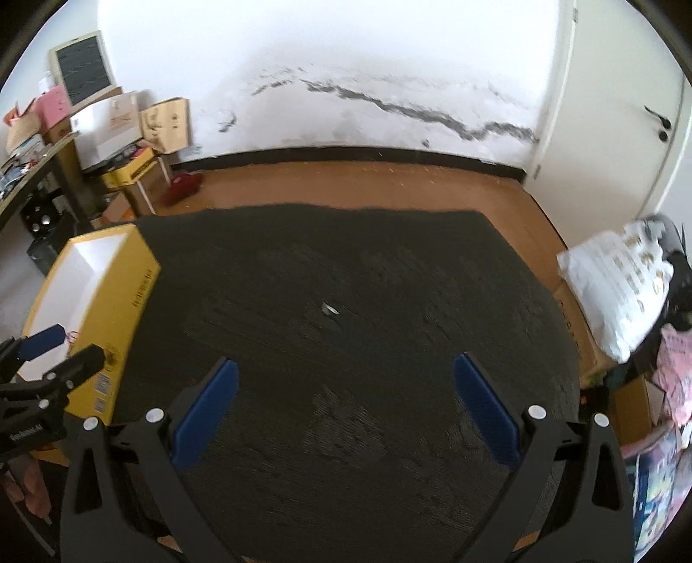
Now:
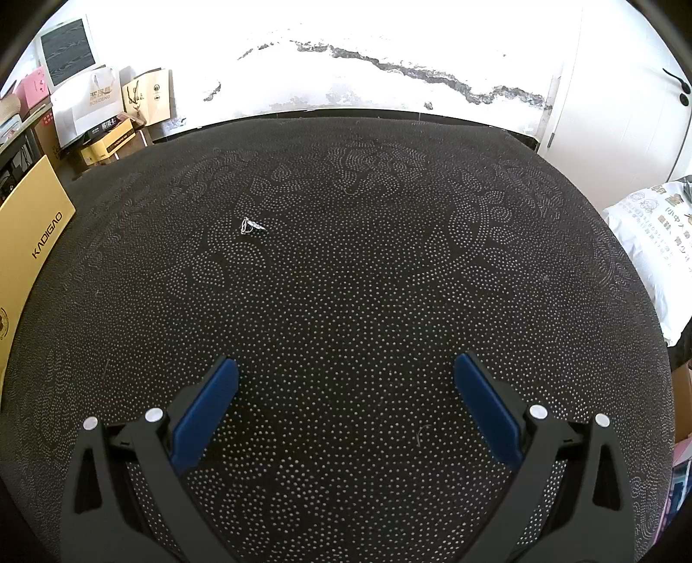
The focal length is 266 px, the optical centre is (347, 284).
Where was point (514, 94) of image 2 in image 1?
[504, 129]
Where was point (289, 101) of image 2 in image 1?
[299, 137]
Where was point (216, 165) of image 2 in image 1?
[289, 256]
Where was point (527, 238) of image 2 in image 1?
[465, 311]
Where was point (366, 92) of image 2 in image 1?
[370, 131]
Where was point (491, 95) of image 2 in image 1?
[483, 131]
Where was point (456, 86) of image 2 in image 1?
[451, 124]
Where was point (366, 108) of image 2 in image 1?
[369, 146]
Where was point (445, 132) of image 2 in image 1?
[431, 227]
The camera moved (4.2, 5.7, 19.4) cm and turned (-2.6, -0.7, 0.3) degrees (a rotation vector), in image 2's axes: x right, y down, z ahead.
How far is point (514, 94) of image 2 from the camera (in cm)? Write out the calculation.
Match in image 1: (504, 129)
Lens distortion: too large to triangulate
Estimated depth ≈ 100.8 cm
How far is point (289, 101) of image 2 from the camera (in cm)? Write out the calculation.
Match in image 1: (299, 137)
Lens distortion: too large to triangulate
Estimated depth ≈ 118.1 cm
